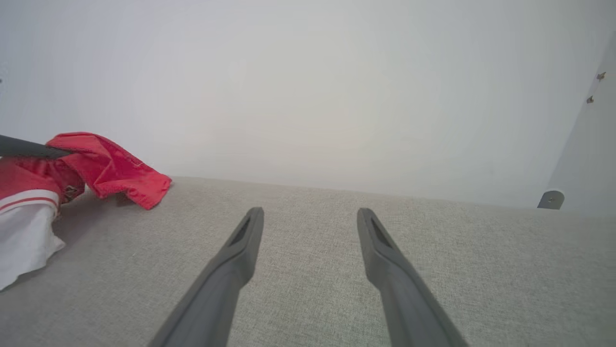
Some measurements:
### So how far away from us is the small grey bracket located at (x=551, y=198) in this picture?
41.7 centimetres or so.

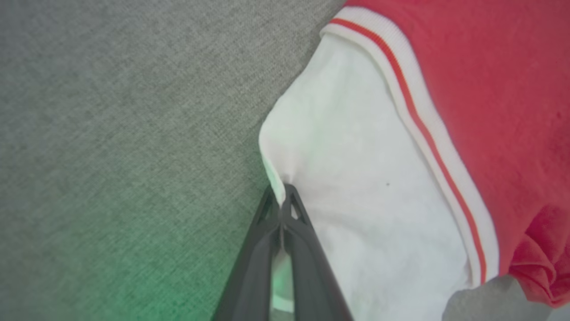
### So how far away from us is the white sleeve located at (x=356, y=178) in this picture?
10.4 centimetres or so.

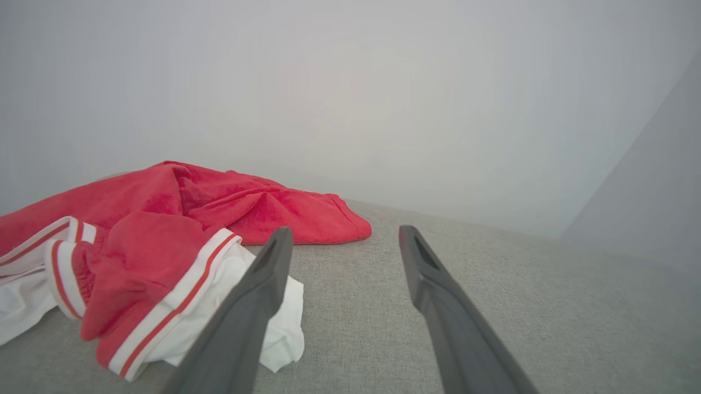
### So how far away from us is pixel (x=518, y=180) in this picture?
60.5 centimetres or so.

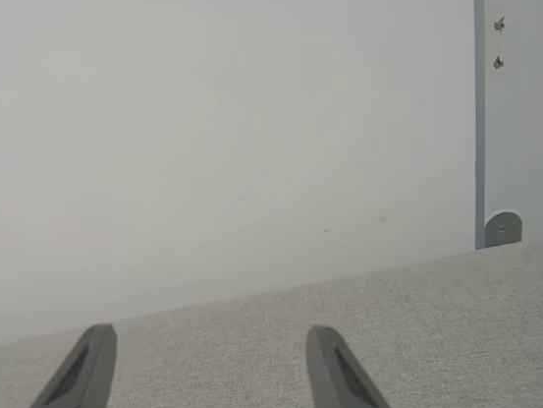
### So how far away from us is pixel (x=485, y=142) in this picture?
55.7 centimetres or so.

